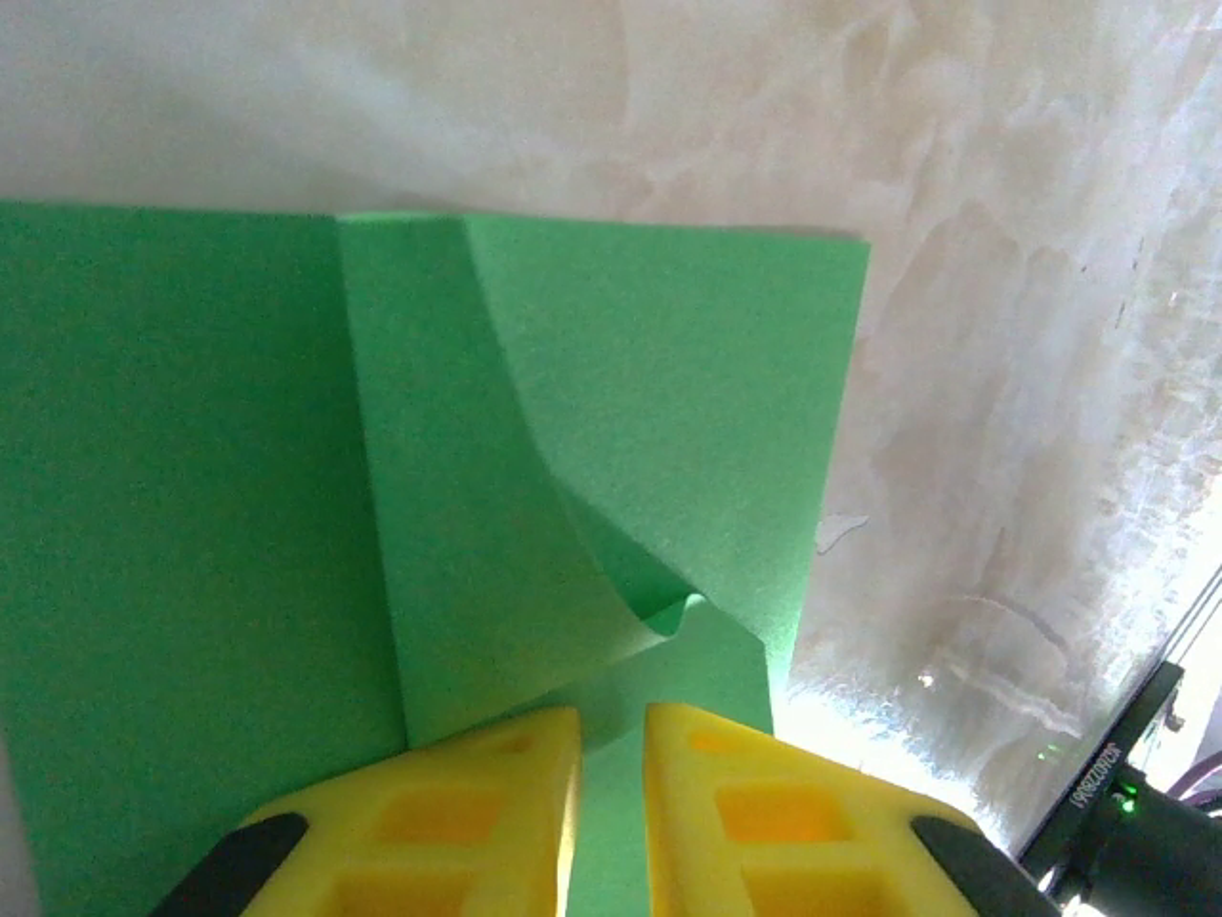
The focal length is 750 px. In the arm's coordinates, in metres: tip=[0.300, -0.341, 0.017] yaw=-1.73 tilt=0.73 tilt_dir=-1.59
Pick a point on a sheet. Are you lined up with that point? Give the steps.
Sheet: at (631, 421)
Where the gripper would land if it went straight down: (599, 734)
Error right in the image ≈ 0.005 m
Error up in the image ≈ 0.040 m
Image right, in the arm's axes = (cos(yaw), sin(yaw)) = (cos(-1.73), sin(-1.73)) = (-0.159, -0.987)
Image up, in the arm's axes = (-sin(yaw), cos(yaw)) = (0.987, -0.159)
Move = error right × image right + error up × image up = 0.005 × (-0.159, -0.987) + 0.040 × (0.987, -0.159) = (0.039, -0.011) m
Target = tip + move = (0.300, -0.341) + (0.039, -0.011) = (0.339, -0.352) m
Distance to move = √(0.039² + (-0.011)²) = 0.041 m
Lined up (within 0.02 m)? 0.041 ≥ 0.02, so no
